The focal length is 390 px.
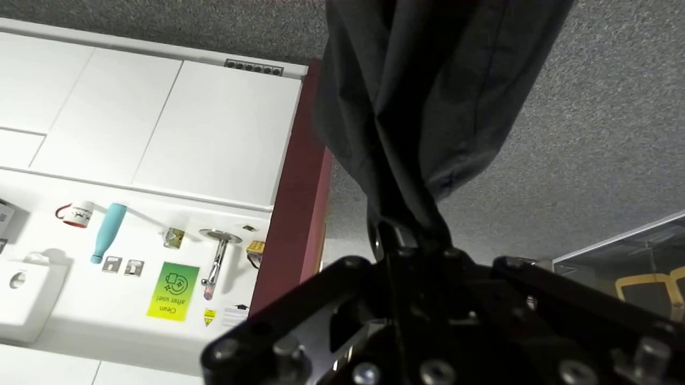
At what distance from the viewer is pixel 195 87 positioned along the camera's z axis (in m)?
1.870

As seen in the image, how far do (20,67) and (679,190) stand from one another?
3.860 meters

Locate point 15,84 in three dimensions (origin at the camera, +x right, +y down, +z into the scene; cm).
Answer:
(-151.7, -50.9, 179.3)

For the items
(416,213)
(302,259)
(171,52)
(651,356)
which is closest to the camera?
(651,356)

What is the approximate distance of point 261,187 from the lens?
1.716m

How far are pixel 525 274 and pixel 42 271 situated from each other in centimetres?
242.4

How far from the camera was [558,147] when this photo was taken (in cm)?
231.3

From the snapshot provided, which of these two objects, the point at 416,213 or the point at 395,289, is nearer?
the point at 395,289

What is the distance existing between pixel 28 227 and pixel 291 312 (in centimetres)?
261.7

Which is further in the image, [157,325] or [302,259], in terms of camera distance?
[157,325]

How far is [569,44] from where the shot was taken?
1.634m

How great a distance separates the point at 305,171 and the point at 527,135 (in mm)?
1353

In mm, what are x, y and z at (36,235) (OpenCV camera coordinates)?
(-1652, 222, 2088)

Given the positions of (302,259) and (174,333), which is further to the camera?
(174,333)

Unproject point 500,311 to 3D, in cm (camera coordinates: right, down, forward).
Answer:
(3.8, 2.9, 9.4)

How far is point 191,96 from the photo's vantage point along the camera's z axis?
1851 mm

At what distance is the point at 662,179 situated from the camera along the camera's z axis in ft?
8.123

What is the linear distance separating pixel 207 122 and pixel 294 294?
6.062 ft

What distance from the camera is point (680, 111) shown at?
1891 mm

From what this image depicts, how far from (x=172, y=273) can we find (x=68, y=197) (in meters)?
0.675

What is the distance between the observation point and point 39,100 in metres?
1.769

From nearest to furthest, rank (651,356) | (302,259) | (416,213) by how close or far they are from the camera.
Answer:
(651,356), (416,213), (302,259)

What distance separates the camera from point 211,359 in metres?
0.082
